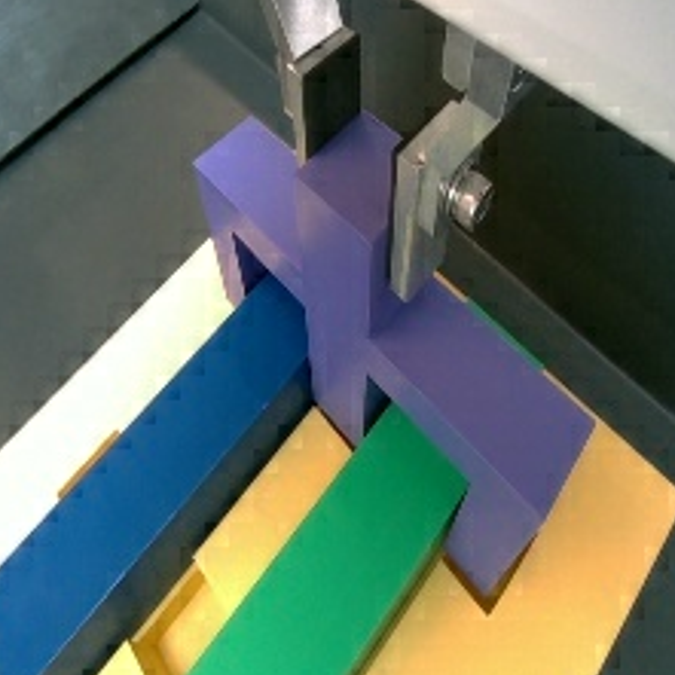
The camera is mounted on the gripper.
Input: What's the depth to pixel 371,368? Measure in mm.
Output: about 166 mm
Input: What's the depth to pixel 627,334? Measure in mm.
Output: about 251 mm
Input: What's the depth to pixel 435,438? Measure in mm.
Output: about 157 mm
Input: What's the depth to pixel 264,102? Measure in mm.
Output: about 379 mm
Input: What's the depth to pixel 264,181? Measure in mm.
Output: about 192 mm
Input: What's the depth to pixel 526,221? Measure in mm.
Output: about 269 mm
